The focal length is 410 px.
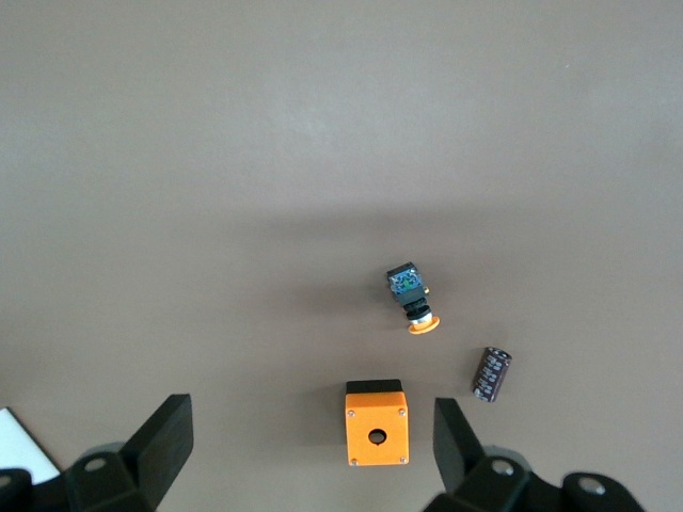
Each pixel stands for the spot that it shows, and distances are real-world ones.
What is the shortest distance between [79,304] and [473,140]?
51.8 cm

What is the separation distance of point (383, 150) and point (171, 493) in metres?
0.548

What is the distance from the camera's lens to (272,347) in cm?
52.4

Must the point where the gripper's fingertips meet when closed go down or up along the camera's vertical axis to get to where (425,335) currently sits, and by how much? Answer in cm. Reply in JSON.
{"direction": "down", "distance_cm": 3.8}

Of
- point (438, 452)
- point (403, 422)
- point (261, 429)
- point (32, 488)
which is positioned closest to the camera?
point (32, 488)

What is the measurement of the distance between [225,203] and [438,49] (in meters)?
0.292

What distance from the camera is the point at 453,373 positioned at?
529 millimetres

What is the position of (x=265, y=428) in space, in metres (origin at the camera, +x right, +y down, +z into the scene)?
(-0.106, 0.229, 0.551)

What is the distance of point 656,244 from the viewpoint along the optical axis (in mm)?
487

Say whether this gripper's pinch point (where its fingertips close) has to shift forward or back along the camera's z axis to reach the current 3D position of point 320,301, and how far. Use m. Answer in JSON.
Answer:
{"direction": "forward", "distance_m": 0.346}

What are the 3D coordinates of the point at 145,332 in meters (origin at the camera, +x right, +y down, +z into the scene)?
(-0.252, 0.095, 0.522)

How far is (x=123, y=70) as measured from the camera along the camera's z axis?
453 millimetres

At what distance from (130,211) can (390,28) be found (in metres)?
0.361

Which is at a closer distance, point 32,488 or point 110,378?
point 32,488

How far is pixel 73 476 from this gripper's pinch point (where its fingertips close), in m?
0.084

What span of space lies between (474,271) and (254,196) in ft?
0.907

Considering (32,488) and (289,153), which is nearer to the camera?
(32,488)

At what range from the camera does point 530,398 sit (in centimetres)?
53.5

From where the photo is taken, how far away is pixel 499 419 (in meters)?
0.543

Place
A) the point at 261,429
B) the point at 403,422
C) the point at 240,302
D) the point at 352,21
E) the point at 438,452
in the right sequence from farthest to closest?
the point at 261,429, the point at 240,302, the point at 403,422, the point at 352,21, the point at 438,452

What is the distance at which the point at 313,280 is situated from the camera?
50.3 centimetres

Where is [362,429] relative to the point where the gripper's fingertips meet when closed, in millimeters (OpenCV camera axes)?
(32, 141, 317)

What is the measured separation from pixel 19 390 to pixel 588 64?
2.633 feet

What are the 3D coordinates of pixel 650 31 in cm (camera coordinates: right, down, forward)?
(32.6, -24.1, 43.6)

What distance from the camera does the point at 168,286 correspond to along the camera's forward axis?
0.508 m

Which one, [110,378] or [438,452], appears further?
[110,378]

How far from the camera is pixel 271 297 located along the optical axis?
1.670ft
